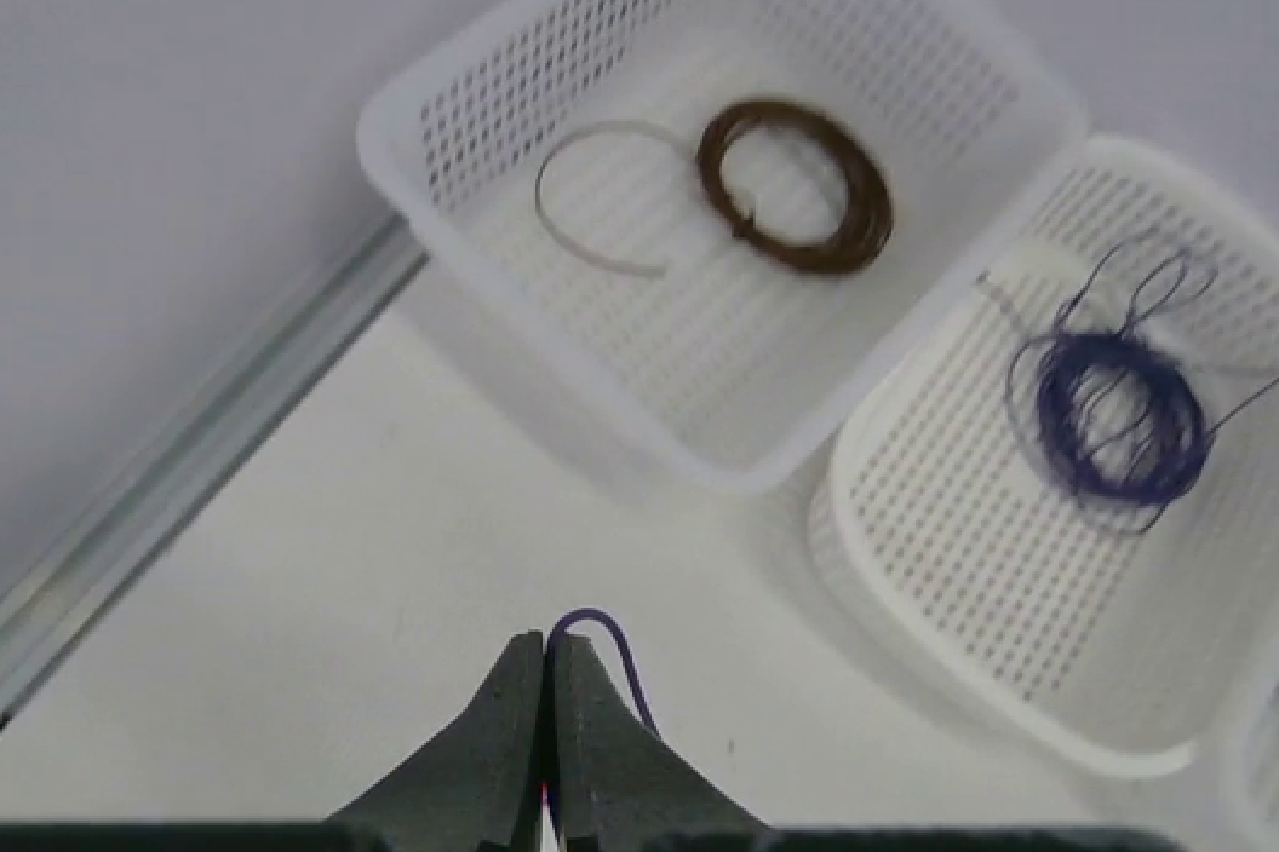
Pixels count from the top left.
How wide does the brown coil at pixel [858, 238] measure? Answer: 13.3 cm
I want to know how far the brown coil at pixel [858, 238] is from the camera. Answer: It's about 59.4 cm away.
